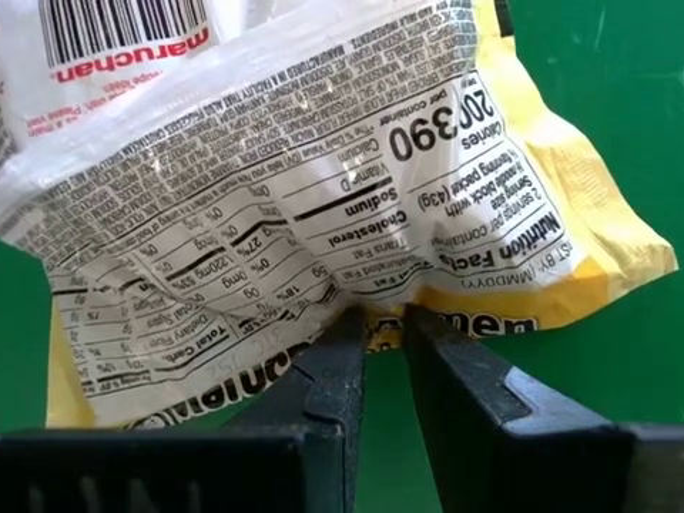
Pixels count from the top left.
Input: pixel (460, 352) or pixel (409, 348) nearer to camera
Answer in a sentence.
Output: Pixel (460, 352) is the nearer one.
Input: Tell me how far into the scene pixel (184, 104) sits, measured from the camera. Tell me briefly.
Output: Looks like 76 millimetres.
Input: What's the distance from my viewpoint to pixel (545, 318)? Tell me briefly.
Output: 95 millimetres or so.
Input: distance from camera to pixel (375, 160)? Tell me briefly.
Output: Around 80 millimetres.
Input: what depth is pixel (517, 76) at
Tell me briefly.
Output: Roughly 94 millimetres from the viewpoint.
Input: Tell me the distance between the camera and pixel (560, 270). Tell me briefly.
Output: Maybe 88 millimetres.
